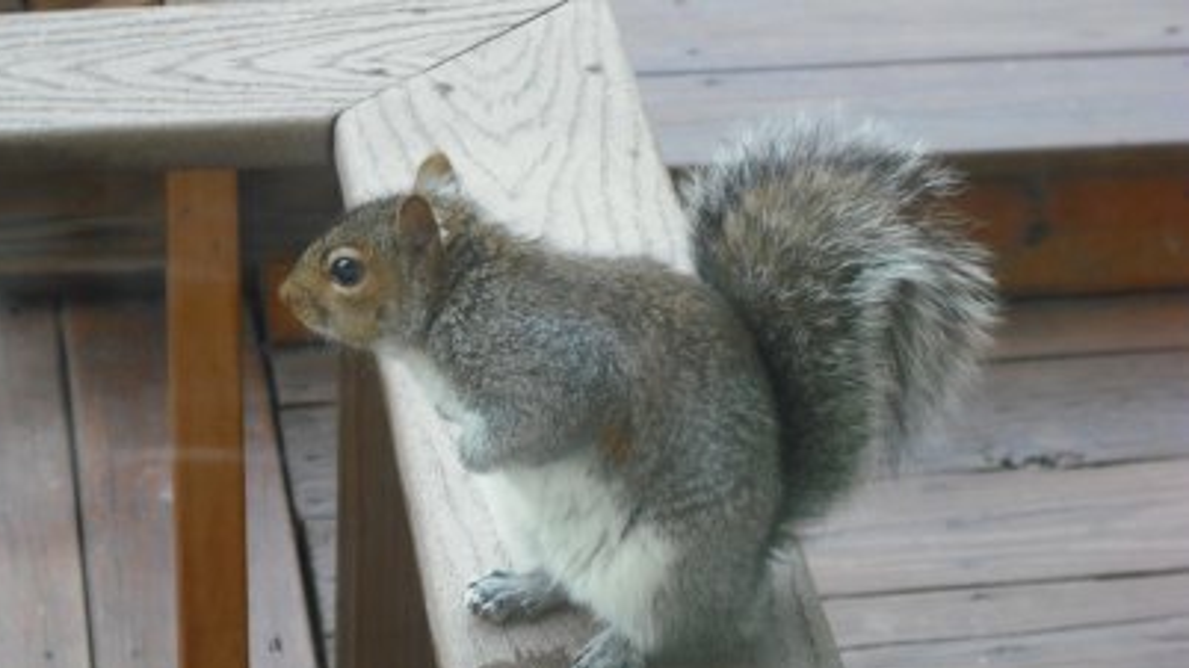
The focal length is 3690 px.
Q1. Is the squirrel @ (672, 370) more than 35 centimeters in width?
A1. no

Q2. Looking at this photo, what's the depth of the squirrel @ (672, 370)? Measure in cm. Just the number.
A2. 154.4

